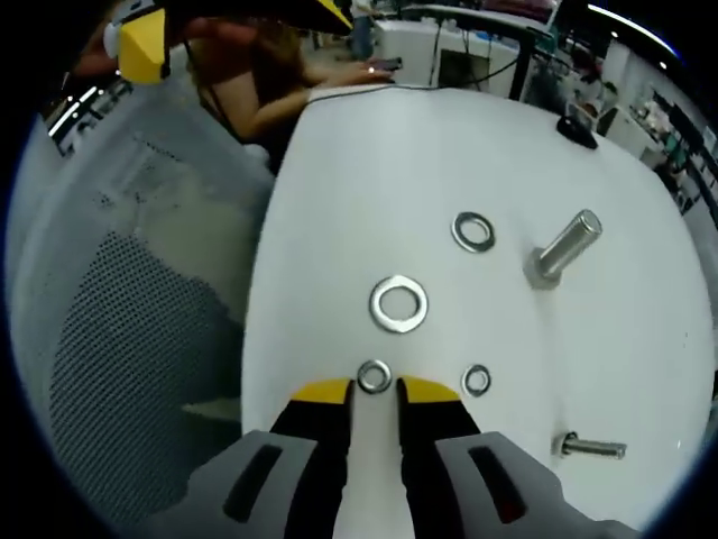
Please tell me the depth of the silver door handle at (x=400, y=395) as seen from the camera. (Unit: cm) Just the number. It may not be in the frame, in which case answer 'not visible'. not visible
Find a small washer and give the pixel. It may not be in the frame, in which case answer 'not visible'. (x=374, y=376)
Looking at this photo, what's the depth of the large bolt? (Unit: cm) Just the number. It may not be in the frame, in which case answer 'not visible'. 11.3
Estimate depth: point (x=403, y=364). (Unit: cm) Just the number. 12.8
